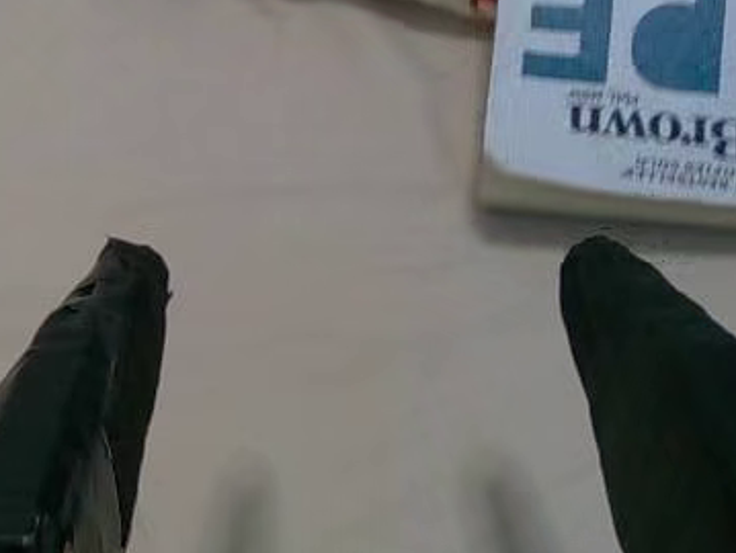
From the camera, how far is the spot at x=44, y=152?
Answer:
32.2 centimetres.
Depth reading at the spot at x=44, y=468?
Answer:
6.6 centimetres.
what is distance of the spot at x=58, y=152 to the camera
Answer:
32.1 centimetres.
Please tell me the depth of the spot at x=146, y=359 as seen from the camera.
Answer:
9.4 centimetres.
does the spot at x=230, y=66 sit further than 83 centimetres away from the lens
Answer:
No.
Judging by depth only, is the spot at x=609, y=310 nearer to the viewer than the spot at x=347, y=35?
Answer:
Yes.
